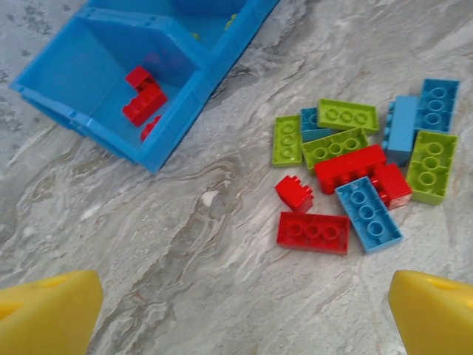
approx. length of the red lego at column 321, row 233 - 63 millimetres.
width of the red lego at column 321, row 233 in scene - 34 millimetres.
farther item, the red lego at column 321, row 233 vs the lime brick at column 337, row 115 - The lime brick.
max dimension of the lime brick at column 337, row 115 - 64 millimetres.
